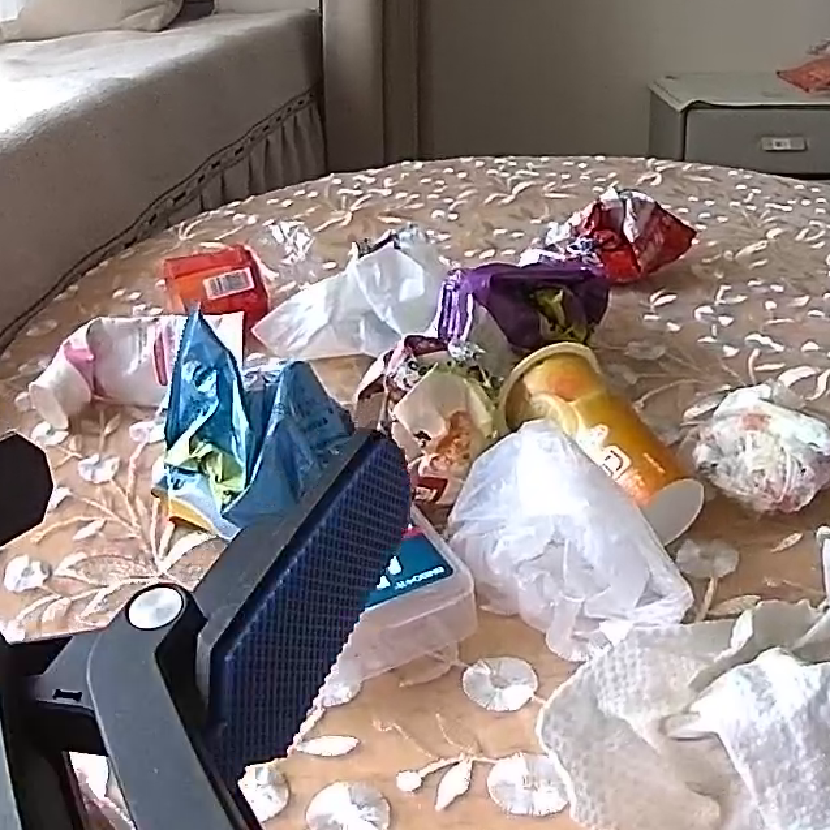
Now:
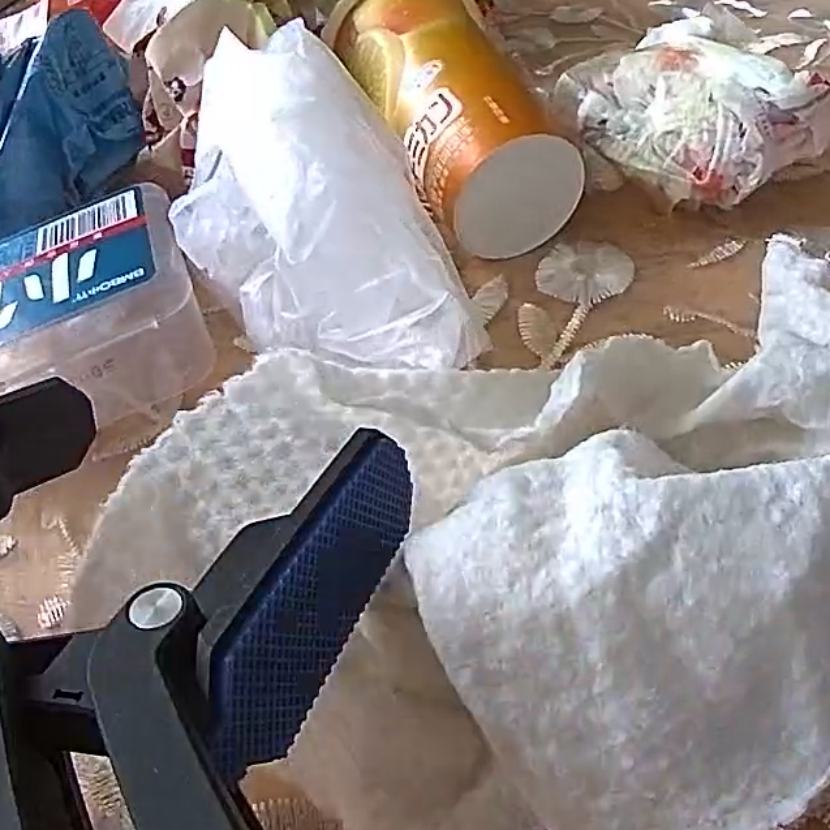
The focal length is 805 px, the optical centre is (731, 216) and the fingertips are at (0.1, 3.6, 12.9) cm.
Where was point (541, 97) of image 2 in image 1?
[672, 448]
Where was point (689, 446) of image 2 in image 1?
[802, 653]
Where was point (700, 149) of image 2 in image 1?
[777, 481]
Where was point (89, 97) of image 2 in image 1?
[315, 434]
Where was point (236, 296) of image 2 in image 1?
[506, 585]
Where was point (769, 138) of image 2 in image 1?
[818, 472]
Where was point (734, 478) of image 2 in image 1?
out of view
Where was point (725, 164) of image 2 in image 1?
[792, 489]
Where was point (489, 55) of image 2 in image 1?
[632, 417]
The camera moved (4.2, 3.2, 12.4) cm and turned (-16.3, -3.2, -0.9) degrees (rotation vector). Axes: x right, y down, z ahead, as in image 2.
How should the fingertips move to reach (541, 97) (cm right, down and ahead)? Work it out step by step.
In image 1: (672, 448)
Lens distortion: small
Corrected for the turn = (672, 448) rotated by (16.3, 3.2, 0.9) degrees = (717, 212)
Shift in x = 717 − 541 = 176 px
Pixels from centre = 717 − 731 = -14 px
Depth = (focal length × move right − pixels from centre × move ahead) / shift = (805 × 4.2 − (-14) × 12.4) / 176 = (3381 − (-173.6)) / 176 = 3554.6 / 176 = 20.2 cm
Right of the camera ≈ -4.9 cm
Down from the camera ≈ -3.1 cm
Offset = (right, down, depth) − fingertips = (-4.9, -3.1, 20.2) − (0.1, 3.6, 12.9) = (-5.0, -6.7, 7.3) cm
Would closing now pinch that exact spot? no
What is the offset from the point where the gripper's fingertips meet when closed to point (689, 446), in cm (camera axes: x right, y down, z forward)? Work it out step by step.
In image 1: (802, 653)
Lens distortion: too large to triangulate
Estimated depth ≈ 12.9 cm
Right of the camera = (x − centre x) × depth / focal length = (689 − 731) × 12.9 / 805 = -0.7 cm
Down from the camera = (y − centre y) × depth / focal length = (446 − 216) × 12.9 / 805 = 3.7 cm
Offset = (right, down, depth) − fingertips = (-0.7, 3.7, 12.9) − (0.1, 3.6, 12.9) = (-0.8, 0.1, 0.0) cm
Would closing now pinch that exact spot? yes
